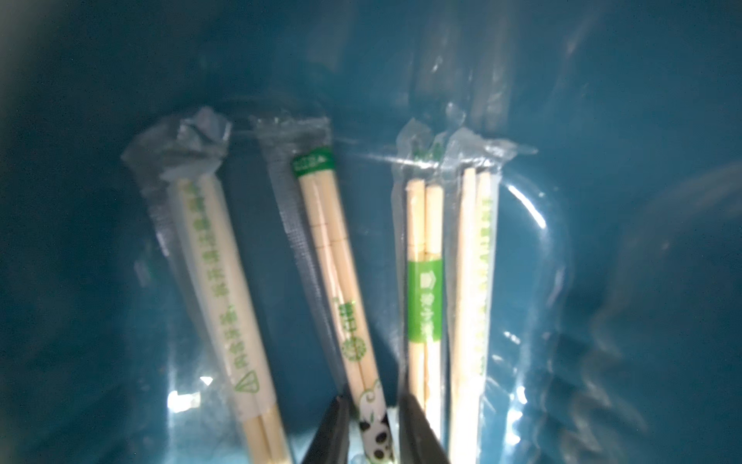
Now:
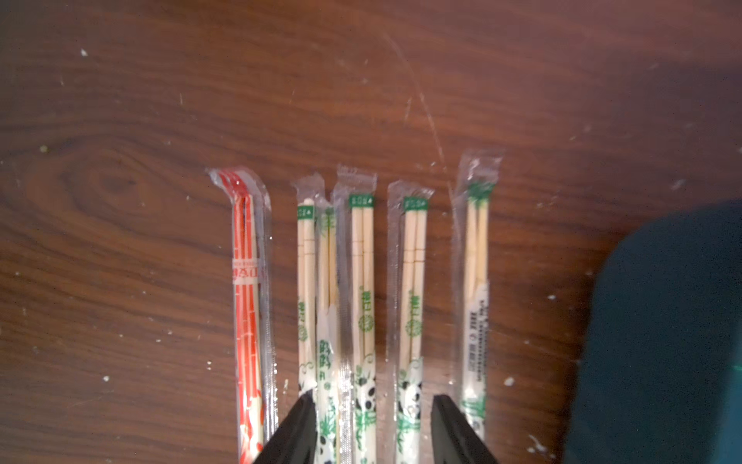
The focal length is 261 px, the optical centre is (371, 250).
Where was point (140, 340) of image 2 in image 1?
out of view
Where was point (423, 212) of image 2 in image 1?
moved
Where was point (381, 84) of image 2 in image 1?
out of view
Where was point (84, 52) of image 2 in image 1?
out of view
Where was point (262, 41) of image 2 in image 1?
out of view
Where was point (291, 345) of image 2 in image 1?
out of view
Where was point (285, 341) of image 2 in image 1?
out of view
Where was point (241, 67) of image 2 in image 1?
out of view
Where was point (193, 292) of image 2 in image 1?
out of view
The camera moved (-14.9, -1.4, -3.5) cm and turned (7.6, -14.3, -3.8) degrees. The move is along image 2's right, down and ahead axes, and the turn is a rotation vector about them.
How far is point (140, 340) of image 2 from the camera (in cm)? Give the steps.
Match in image 1: out of view, so can't triangulate
Depth ≈ 13.6 cm
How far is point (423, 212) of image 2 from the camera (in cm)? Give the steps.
Match in image 1: it moved, so can't triangulate
Depth ≈ 12.3 cm
